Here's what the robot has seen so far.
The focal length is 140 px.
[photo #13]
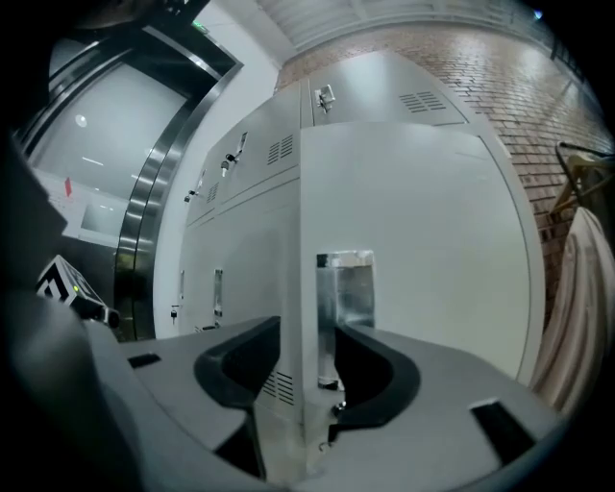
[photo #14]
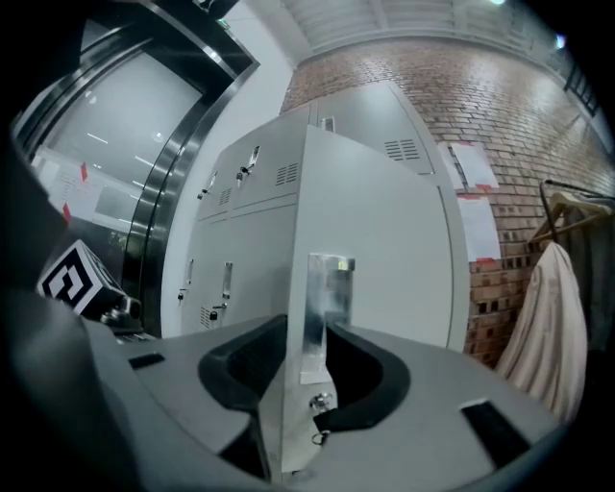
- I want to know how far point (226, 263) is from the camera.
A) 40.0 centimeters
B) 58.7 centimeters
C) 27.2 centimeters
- A)
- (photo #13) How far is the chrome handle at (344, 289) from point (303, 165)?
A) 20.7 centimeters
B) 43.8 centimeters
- A)
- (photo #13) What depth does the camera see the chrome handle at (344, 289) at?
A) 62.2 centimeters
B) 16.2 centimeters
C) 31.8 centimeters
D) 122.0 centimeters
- B)
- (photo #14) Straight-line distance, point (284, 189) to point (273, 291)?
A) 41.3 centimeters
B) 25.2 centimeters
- B)
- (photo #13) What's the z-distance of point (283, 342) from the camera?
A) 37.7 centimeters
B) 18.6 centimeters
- B)
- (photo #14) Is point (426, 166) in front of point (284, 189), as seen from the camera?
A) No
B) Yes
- B)
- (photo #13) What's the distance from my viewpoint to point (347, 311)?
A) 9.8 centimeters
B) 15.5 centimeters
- B)
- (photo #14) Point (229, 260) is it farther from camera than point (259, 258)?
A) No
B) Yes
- B)
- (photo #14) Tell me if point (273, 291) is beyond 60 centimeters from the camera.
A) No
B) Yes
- A)
